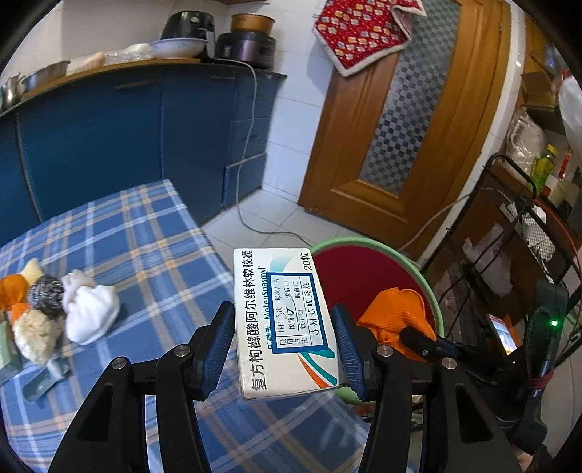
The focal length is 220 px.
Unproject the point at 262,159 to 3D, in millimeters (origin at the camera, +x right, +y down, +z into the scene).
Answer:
(-148, -553, 1318)

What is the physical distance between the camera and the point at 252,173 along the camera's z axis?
4.250 feet

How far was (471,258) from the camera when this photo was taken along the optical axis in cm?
42.0

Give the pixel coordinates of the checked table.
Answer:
[153, 255]

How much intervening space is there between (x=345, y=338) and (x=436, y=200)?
4.149 ft

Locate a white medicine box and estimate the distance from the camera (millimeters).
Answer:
(280, 320), 108 millimeters

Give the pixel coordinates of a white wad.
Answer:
(91, 309)

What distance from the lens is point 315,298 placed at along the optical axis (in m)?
0.119

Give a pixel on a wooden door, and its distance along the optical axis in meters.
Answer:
(418,146), 0.913 meters

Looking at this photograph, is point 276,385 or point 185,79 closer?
point 276,385

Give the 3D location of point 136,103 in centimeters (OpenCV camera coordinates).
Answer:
(-43.6, -42.2, 44.1)

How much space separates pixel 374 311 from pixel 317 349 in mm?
129

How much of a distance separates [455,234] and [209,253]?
23.89 inches

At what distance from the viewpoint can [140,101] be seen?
449mm

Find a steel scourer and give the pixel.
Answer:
(46, 291)

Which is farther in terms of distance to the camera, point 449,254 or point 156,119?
point 156,119

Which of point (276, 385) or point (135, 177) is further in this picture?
point (135, 177)

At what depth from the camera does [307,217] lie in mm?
1375

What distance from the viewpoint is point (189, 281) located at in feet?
0.733

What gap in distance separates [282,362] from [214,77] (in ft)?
3.045

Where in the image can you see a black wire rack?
(527, 218)

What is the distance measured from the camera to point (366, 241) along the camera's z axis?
1.145 feet

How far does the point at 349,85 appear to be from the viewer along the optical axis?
0.852 metres
